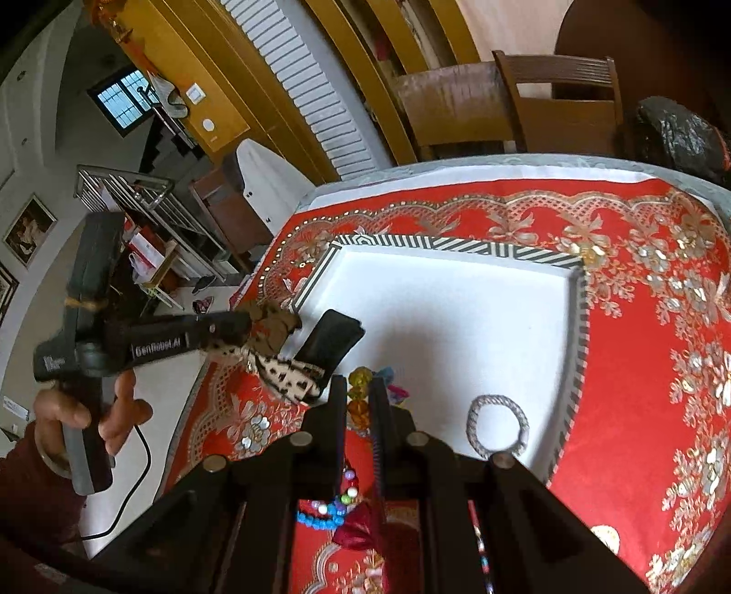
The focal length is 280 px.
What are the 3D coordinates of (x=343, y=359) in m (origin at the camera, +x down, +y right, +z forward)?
(0.054, -0.011, 0.317)

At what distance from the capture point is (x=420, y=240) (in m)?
0.325

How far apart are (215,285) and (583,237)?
8.394 ft

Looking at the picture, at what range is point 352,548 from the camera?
18.6 cm

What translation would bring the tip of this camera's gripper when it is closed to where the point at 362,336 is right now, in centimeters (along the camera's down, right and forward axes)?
(-0.9, 1.0, 19.3)

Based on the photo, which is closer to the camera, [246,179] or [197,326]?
[197,326]

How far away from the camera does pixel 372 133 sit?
0.997m

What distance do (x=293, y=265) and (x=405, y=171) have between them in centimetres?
28.8

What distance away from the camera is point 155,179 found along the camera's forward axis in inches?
63.00

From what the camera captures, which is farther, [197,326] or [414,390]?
[414,390]

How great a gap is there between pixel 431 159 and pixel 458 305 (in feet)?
2.586

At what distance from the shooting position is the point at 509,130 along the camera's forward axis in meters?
0.628

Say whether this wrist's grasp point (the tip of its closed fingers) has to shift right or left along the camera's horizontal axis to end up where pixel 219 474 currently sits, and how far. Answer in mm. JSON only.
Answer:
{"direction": "left", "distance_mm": 36}

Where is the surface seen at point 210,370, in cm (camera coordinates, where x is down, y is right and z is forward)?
(9.9, -24.0, 42.1)

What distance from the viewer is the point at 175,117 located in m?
0.825

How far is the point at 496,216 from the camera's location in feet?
1.099

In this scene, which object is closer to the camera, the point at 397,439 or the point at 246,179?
the point at 397,439

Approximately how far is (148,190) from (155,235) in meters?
0.581

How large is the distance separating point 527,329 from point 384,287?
7.16 inches

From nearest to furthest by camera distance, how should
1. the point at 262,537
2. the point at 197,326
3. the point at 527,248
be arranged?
the point at 262,537 → the point at 197,326 → the point at 527,248

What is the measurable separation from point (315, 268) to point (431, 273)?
0.508 ft

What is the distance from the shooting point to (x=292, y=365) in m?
0.230

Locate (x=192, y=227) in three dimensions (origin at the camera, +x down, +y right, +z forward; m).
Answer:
(-0.727, -1.377, 2.035)

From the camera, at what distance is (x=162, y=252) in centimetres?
210.2

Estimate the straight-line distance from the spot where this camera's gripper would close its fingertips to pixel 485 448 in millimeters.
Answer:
151

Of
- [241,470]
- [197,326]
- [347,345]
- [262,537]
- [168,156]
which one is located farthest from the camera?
[168,156]

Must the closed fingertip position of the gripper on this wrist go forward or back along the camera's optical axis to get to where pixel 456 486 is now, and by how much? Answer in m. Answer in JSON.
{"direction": "back", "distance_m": 0.074}
